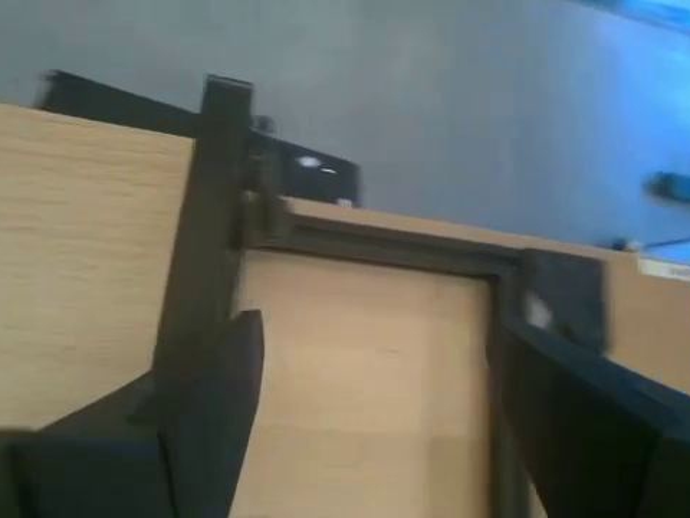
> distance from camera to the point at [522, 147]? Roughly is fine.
Close to 109 centimetres.
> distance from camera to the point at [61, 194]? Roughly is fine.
Close to 27 centimetres.
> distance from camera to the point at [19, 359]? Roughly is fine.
Close to 25 centimetres.
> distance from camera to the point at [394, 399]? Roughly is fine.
Close to 29 centimetres.
